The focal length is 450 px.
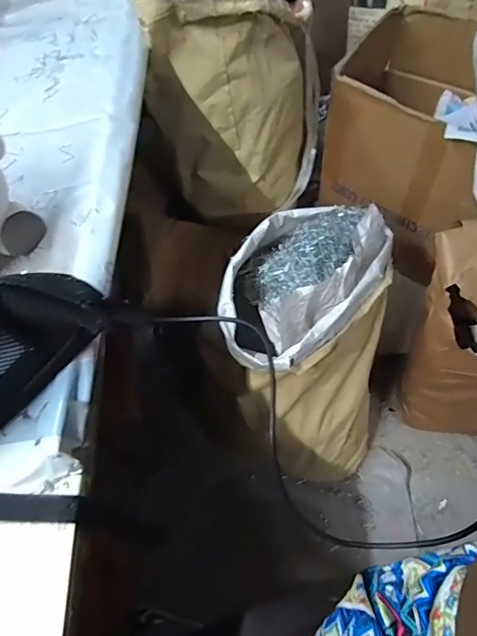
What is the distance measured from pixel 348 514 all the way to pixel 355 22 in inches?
51.05

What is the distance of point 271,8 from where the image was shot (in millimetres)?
778

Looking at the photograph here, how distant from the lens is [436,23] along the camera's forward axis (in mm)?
1039

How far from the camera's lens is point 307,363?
0.66 meters

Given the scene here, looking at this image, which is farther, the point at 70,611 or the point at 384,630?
the point at 70,611

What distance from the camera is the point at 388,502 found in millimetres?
1031

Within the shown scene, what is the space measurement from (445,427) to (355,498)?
0.920 ft

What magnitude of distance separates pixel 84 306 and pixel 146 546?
75.1 centimetres

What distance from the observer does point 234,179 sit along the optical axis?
104.9cm

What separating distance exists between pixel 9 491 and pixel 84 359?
0.14m

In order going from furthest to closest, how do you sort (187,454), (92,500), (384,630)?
(187,454) → (92,500) → (384,630)

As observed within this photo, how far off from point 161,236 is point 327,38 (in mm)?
847

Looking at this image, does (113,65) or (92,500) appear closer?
(113,65)

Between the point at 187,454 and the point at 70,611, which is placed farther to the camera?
the point at 187,454

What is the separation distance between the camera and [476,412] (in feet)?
3.25

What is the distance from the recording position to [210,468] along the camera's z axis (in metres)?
1.04

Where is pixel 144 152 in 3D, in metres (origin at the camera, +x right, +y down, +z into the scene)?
(-0.251, -0.438, 1.248)

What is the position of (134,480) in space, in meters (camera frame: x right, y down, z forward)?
(-0.229, 0.365, 0.982)

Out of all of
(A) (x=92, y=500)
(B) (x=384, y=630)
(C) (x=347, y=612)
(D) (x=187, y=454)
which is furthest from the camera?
(D) (x=187, y=454)

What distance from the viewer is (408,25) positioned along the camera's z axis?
1075mm

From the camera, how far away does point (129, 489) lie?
97.5 cm

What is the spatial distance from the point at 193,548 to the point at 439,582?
0.84 m

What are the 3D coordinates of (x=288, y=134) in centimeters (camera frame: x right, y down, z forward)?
(11.7, -41.3, 105.4)
